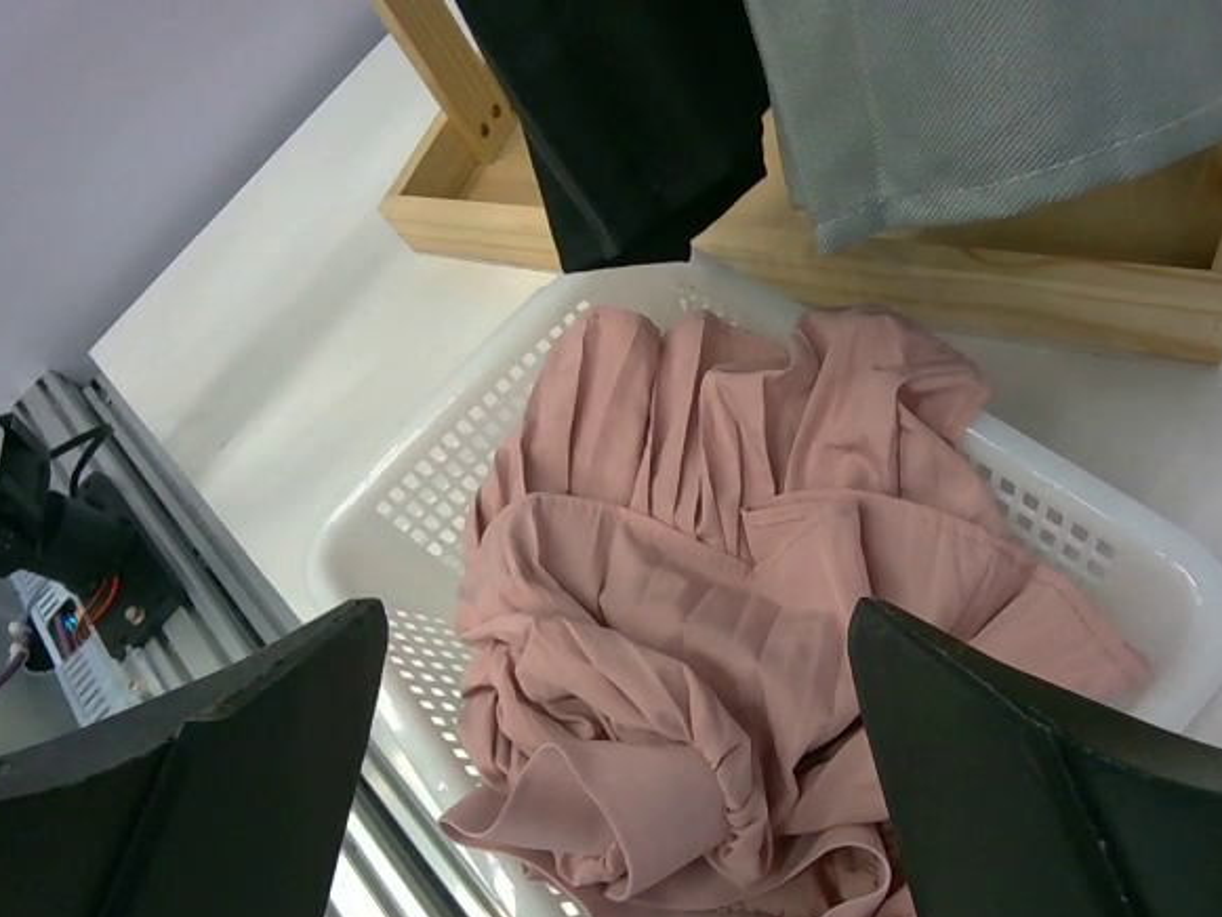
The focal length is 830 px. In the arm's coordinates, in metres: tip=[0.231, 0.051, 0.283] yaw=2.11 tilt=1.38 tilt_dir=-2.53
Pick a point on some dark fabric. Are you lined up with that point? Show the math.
Dark fabric: pixel (638, 95)
Going straight down, the gripper lands at: (798, 788)
Gap right in the image ≈ 0.002 m
Gap up in the image ≈ 0.169 m
Image right, in the arm's axes = (cos(yaw), sin(yaw)) = (cos(2.11), sin(2.11)) = (-0.513, 0.858)
Image up, in the arm's axes = (-sin(yaw), cos(yaw)) = (-0.858, -0.513)
Move = gap right * image right + gap up * image up = 0.002 * (-0.513, 0.858) + 0.169 * (-0.858, -0.513) = (-0.146, -0.085) m
New position = tip + move = (0.231, 0.051) + (-0.146, -0.085) = (0.085, -0.034) m
Distance to move = sqrt((-0.146)^2 + (-0.085)^2) = 0.169 m
Lined up (within 0.02 m)? 0.169 >= 0.02, so no
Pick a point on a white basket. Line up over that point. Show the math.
White basket: pixel (390, 545)
Going straight down, the gripper lands at: (798, 788)
Gap right in the image ≈ -0.200 m
Gap up in the image ≈ 0.137 m
Image right, in the arm's axes = (cos(yaw), sin(yaw)) = (cos(2.11), sin(2.11)) = (-0.513, 0.858)
Image up, in the arm's axes = (-sin(yaw), cos(yaw)) = (-0.858, -0.513)
Move = gap right * image right + gap up * image up = -0.200 * (-0.513, 0.858) + 0.137 * (-0.858, -0.513) = (-0.015, -0.242) m
New position = tip + move = (0.231, 0.051) + (-0.015, -0.242) = (0.216, -0.191) m
Distance to move = sqrt((-0.015)^2 + (-0.242)^2) = 0.242 m
Lined up to begin with (within 0.02 m)? 0.242 >= 0.02, so no
